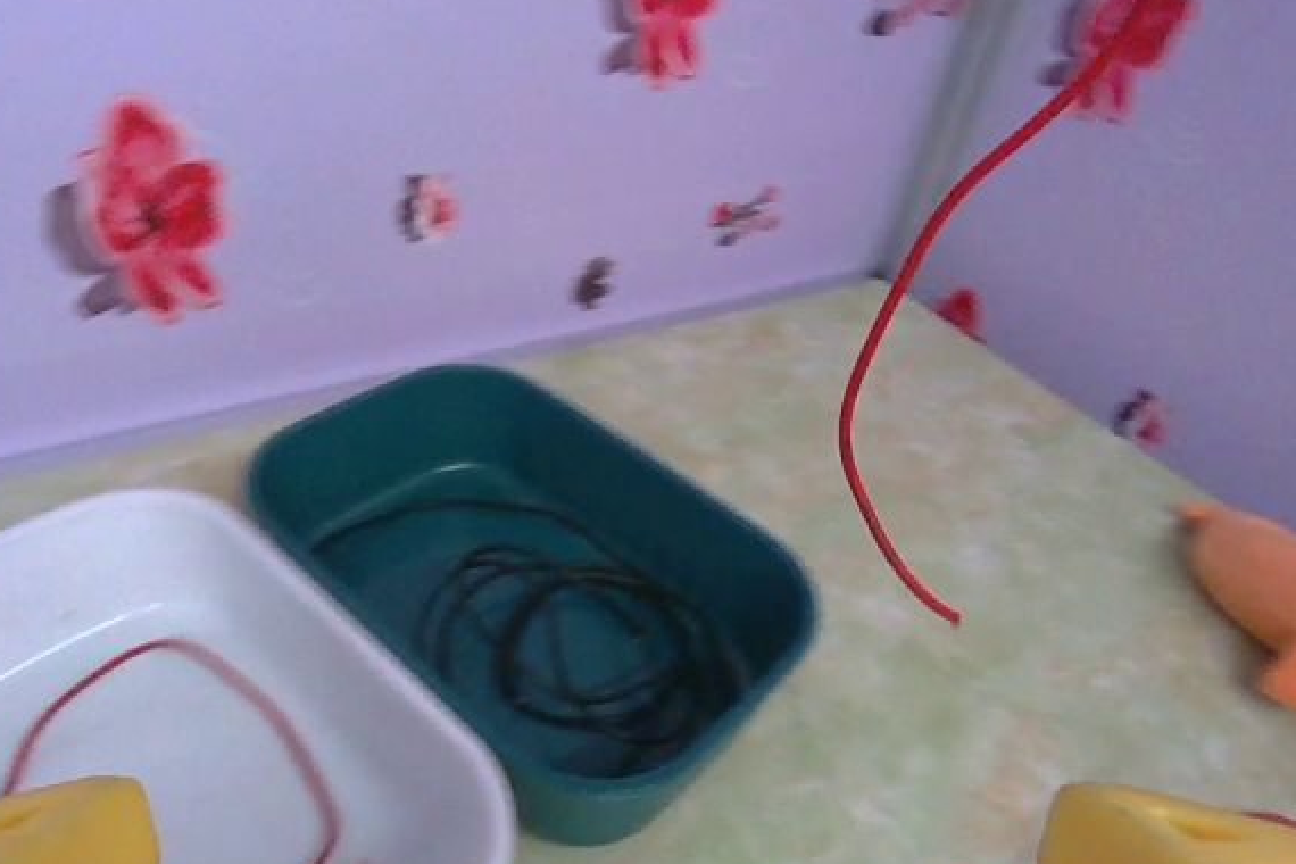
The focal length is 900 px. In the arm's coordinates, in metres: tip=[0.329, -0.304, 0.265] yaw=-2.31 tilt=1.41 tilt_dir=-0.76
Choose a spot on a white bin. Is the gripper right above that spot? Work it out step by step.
White bin: pixel (428, 799)
Where the gripper would land: below the picture
Offset right in the picture ≈ -0.037 m
Offset up in the picture ≈ 0.126 m
Picture right, in the arm's axes = (cos(yaw), sin(yaw)) = (cos(-2.31), sin(-2.31)) = (-0.674, -0.739)
Picture up, in the arm's axes = (-sin(yaw), cos(yaw)) = (0.739, -0.674)
Move = offset right × picture right + offset up × picture up = -0.037 × (-0.674, -0.739) + 0.126 × (0.739, -0.674) = (0.118, -0.058) m
New position = tip + move = (0.329, -0.304) + (0.118, -0.058) = (0.447, -0.362) m
Length of the move = √(0.118² + (-0.058)²) = 0.131 m
Lined up (within 0.02 m)? 0.131 ≥ 0.02, so no
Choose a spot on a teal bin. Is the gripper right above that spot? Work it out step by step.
Teal bin: pixel (769, 574)
Where the gripper would land: below the picture
Offset right in the picture ≈ 0.097 m
Offset up in the picture ≈ 0.232 m
Picture right, in the arm's axes = (cos(yaw), sin(yaw)) = (cos(-2.31), sin(-2.31)) = (-0.674, -0.739)
Picture up, in the arm's axes = (-sin(yaw), cos(yaw)) = (0.739, -0.674)
Move = offset right × picture right + offset up × picture up = 0.097 × (-0.674, -0.739) + 0.232 × (0.739, -0.674) = (0.106, -0.228) m
New position = tip + move = (0.329, -0.304) + (0.106, -0.228) = (0.435, -0.532) m
Length of the move = √(0.106² + (-0.228)²) = 0.251 m
Lined up (within 0.02 m)? 0.251 ≥ 0.02, so no
